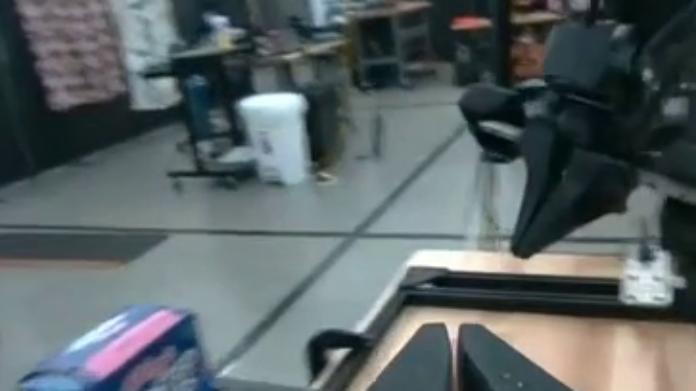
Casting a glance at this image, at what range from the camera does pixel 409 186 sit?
13.538 ft

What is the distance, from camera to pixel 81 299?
3.13 m

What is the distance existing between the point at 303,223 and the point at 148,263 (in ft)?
2.95

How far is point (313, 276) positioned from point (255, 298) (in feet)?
0.99

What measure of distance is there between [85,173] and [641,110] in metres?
5.68

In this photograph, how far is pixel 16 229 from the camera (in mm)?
4343

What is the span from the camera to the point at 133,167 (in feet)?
18.21

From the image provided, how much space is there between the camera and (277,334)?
2554 mm

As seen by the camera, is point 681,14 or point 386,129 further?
point 386,129

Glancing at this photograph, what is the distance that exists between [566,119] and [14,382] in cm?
266.4

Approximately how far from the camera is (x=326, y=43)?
17.686 feet

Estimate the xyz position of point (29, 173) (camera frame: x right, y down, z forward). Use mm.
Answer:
(-2573, -167, 5268)

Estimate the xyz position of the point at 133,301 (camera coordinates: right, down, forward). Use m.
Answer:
(-1.021, 0.514, 3.025)

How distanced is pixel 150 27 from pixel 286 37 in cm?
112.6

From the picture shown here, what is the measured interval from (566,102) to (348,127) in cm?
523.8

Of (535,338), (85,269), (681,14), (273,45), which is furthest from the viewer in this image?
(273,45)

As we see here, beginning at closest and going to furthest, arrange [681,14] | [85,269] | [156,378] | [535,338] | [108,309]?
1. [156,378]
2. [681,14]
3. [535,338]
4. [108,309]
5. [85,269]

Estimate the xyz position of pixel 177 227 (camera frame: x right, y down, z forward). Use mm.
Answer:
(-1062, 207, 3992)

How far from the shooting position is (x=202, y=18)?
15.593 feet

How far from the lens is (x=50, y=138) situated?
532.7cm

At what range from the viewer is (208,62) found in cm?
452.2

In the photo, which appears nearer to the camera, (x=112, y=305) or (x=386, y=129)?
(x=112, y=305)

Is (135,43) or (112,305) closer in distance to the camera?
(112,305)
